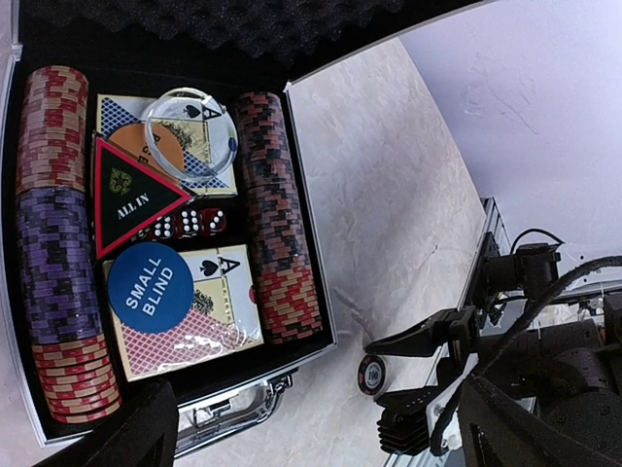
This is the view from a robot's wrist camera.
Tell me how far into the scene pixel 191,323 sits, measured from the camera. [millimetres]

Depth: 180 millimetres.

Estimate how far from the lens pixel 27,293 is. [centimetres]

11.5 centimetres or so.

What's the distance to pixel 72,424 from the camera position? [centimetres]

The camera is 11.5 centimetres from pixel 72,424.

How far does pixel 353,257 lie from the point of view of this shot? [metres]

It's roughly 0.324 metres from the lens.

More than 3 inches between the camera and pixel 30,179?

Yes.

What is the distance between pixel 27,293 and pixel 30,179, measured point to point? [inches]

2.0 inches or so.

